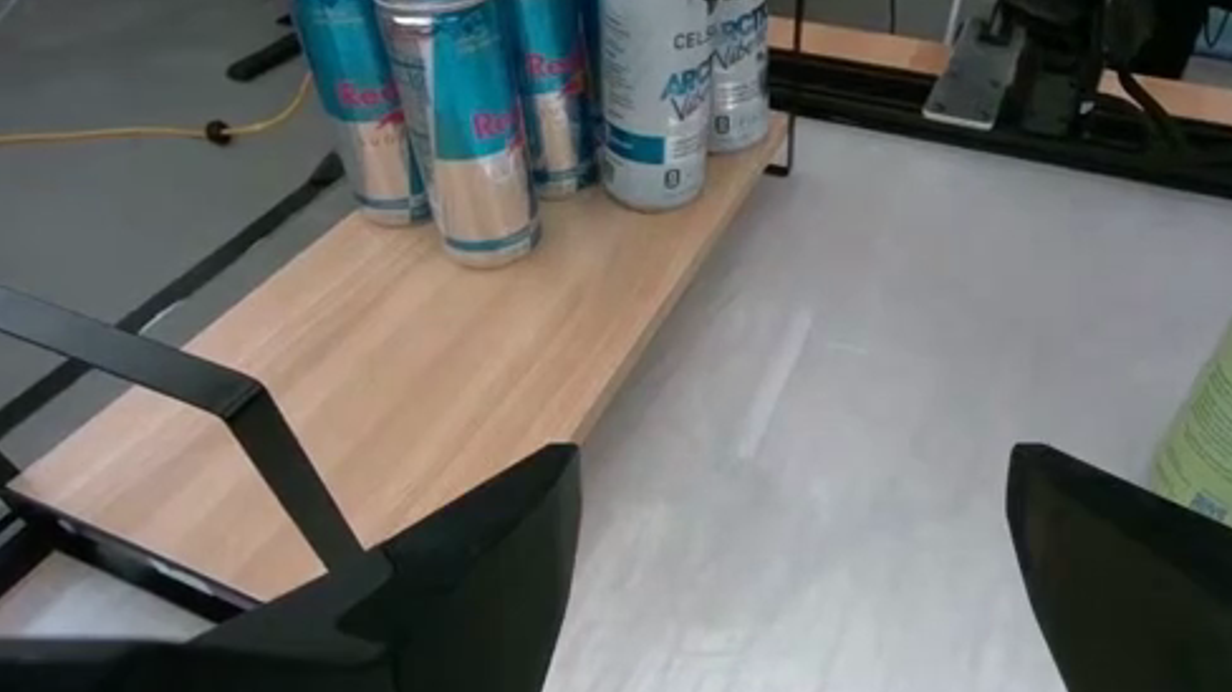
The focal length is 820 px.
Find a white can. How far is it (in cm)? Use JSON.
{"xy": [652, 18], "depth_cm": 37.4}
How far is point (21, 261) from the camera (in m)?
1.893
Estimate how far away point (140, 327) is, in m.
1.729
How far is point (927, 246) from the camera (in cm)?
50.0
